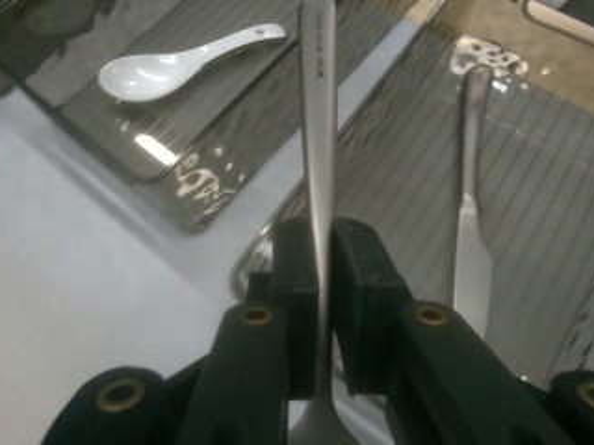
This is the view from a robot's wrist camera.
how much further is the silver table knife at column 472, row 230 than the point at column 457, row 340 from the cam
Something like 18.4 cm.

Report the depth value at the point at column 127, row 286.
Looks like 24.0 cm.

How much depth separates the silver metal utensil at column 316, row 112 from the point at column 580, row 117?
18.4 cm farther.

Work out how far the point at column 262, row 128 is from the camera's viewpoint.
Approximately 23.1 cm.

Distance of the point at column 17, row 97 from the lens?
Looks like 29.1 cm.

Let me know the depth of the point at column 568, row 340.
Roughly 22.1 cm.

Estimate depth: the point at column 121, row 260.
I'd estimate 24.6 cm.

Straight-line distance, the silver table knife at column 472, row 230 to the silver metal utensil at column 316, row 112?
roughly 18.8 cm

